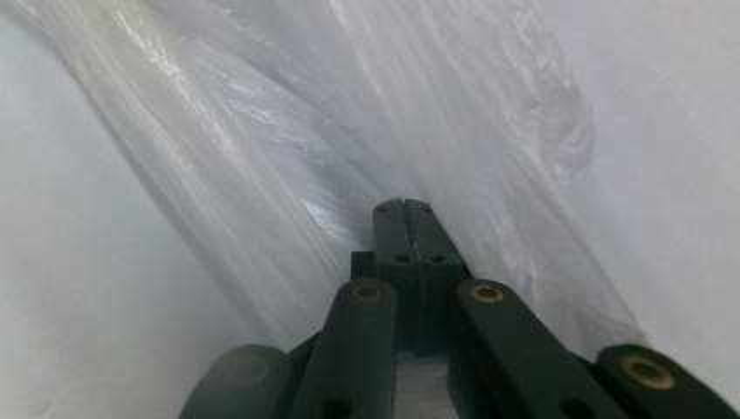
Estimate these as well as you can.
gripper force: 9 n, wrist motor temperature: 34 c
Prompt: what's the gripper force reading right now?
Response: the gripper force is 9 n.

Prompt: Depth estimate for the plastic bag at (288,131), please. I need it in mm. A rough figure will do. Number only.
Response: 133

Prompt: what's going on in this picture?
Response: a black gripper with its jaws closed is in front of some crumpled clear plastic on a white surface.

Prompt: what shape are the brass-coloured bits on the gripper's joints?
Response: round, like little rings

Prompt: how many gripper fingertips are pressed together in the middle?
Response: two

